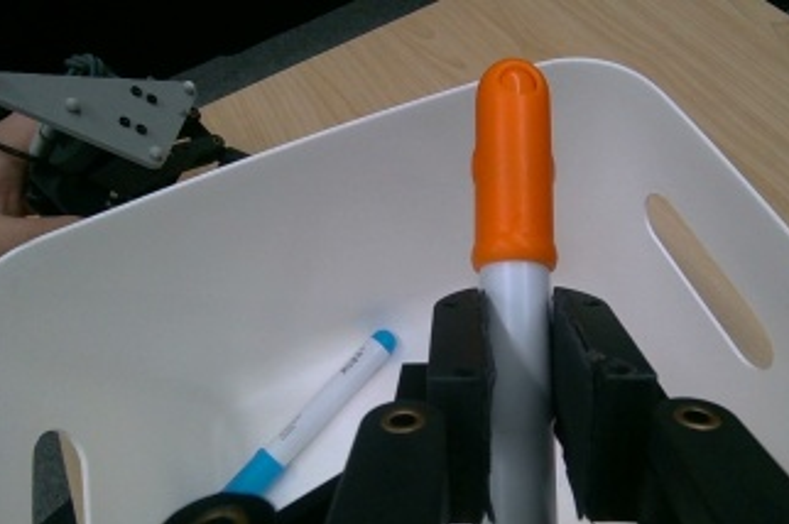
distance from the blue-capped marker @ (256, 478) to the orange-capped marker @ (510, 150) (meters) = 0.228
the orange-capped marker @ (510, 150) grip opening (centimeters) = 1.7
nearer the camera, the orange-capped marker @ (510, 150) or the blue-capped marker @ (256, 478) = orange-capped marker
